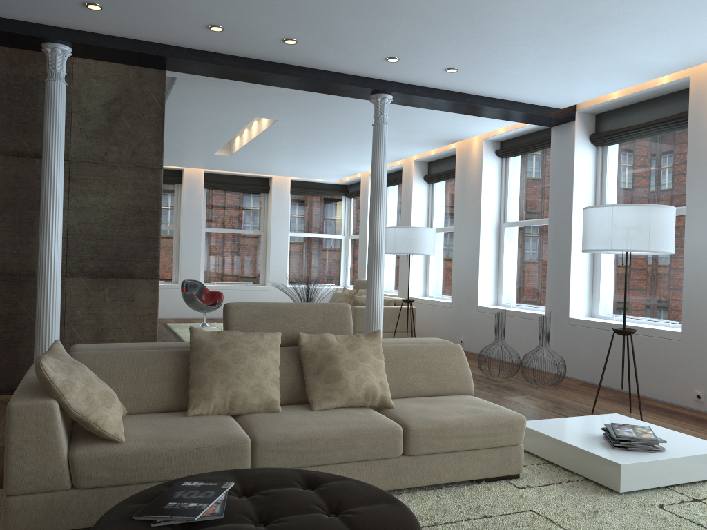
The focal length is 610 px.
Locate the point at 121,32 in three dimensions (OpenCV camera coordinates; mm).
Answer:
(-1868, -1874, 4938)

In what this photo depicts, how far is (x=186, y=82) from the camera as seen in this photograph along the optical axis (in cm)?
626

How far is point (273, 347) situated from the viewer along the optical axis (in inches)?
134

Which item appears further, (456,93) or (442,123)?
(442,123)

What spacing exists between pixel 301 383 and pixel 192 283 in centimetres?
796

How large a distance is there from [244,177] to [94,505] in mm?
10856

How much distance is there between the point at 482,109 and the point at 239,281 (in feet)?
25.6

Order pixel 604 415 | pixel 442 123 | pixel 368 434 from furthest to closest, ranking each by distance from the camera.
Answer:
pixel 442 123, pixel 604 415, pixel 368 434

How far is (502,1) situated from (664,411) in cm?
369

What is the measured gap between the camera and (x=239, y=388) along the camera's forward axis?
3.18 m

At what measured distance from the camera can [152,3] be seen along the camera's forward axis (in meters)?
4.34

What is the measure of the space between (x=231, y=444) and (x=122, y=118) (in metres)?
3.72

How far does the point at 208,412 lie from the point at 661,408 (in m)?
4.23

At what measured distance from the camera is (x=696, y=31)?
453cm

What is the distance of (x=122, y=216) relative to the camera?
546cm

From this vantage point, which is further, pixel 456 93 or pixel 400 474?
pixel 456 93

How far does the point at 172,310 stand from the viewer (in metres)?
12.2

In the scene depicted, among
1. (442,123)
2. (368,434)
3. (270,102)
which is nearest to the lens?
(368,434)

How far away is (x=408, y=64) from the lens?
548 cm

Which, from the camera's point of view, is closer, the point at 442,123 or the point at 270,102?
the point at 270,102

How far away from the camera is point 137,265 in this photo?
5.51m

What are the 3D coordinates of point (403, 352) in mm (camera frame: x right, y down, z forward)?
(312, 549, 3821)

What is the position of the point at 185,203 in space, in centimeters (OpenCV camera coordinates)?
(-336, -124, 1225)
